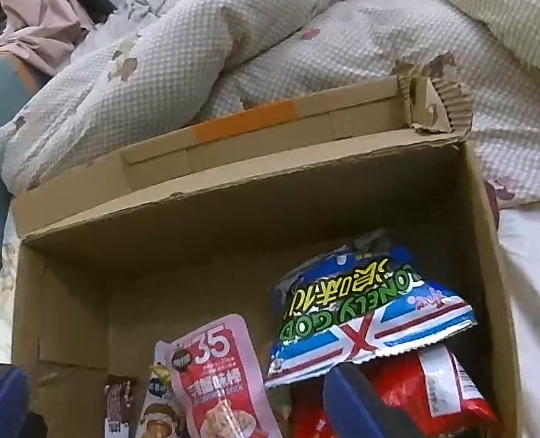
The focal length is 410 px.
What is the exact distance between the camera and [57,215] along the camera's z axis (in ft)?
0.950

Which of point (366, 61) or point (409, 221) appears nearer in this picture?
point (409, 221)

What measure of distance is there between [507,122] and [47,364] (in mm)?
448

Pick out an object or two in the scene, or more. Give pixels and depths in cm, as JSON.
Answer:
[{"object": "red bag", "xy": [434, 394], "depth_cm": 16.7}, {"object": "open cardboard box", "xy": [72, 293], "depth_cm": 28.0}, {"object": "pink pouch", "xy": [233, 427], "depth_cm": 19.7}, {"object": "brown bar", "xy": [119, 427], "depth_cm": 26.4}, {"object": "rumpled quilt", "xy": [427, 32], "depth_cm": 40.1}, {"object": "blue chip bag", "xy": [360, 320], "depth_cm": 19.4}]

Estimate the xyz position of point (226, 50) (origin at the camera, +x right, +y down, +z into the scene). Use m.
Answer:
(-0.042, -0.191, 0.439)

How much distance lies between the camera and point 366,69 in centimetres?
43.4

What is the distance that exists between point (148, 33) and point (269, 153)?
0.214 m

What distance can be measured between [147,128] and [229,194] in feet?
0.869

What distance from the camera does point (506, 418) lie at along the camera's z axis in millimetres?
150

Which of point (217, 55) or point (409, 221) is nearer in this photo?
point (409, 221)

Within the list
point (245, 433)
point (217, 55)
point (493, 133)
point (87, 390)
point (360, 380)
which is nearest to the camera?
point (360, 380)

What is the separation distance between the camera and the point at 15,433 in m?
0.077

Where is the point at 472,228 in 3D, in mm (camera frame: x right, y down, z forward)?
(107, 2, 198)

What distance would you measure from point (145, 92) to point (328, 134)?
0.201 meters

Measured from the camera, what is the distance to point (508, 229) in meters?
0.285

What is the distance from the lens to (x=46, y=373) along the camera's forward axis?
236 millimetres

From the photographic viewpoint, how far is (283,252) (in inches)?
11.79

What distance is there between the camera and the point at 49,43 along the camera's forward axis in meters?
0.823
